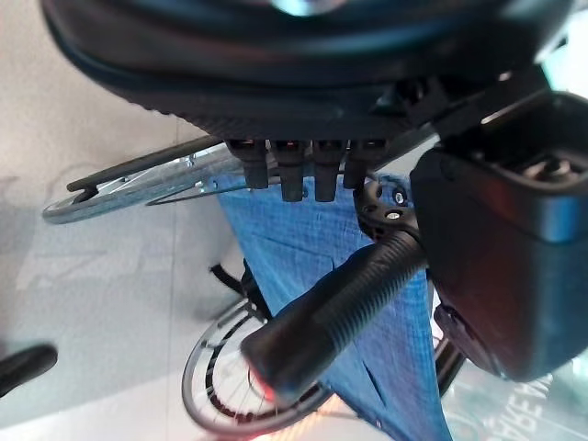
Input: Which one is farther, camera-wise: the spot at pixel <134, 354> or the spot at pixel <453, 304>? Tell me briefly.
Output: The farther one is the spot at pixel <134, 354>.
Input: the spot at pixel <125, 149> vs the spot at pixel <209, 304>, which is further away
Tell me briefly.
Output: Looks like the spot at pixel <209, 304>.
Input: Nearer to camera: the spot at pixel <216, 256>, or the spot at pixel <138, 343>? Tell me briefly.
Output: The spot at pixel <138, 343> is closest.
